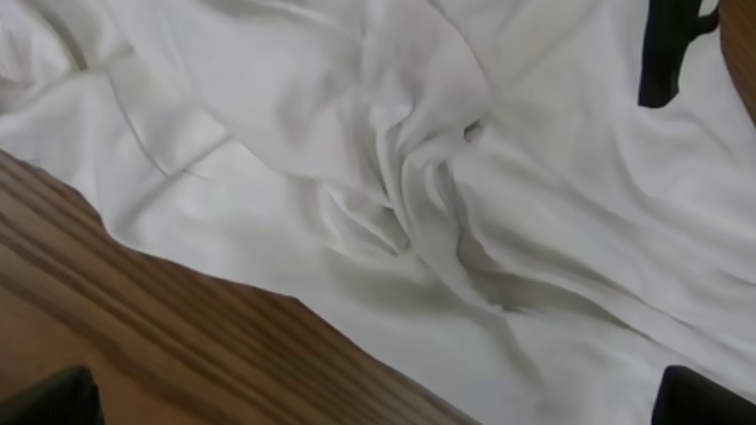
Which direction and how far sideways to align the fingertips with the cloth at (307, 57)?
It's 1.1 in left.
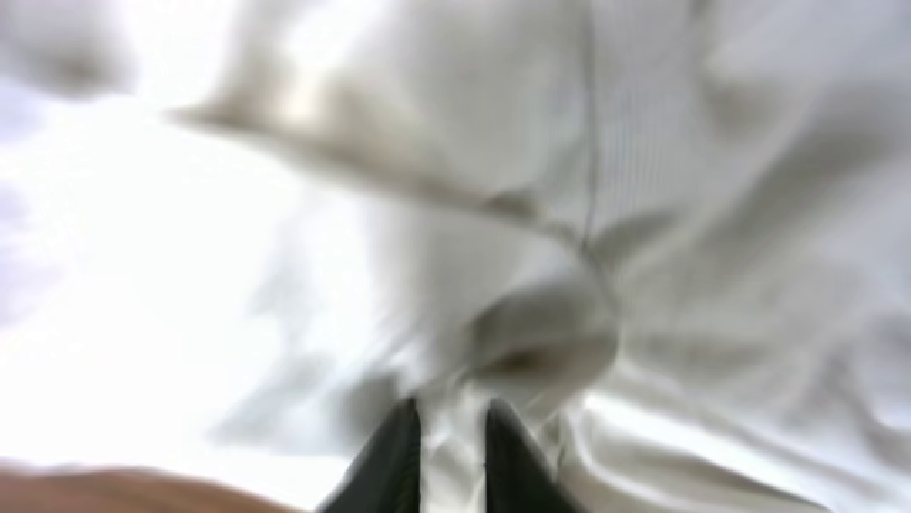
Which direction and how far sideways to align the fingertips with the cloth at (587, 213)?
It's 1.0 in right.
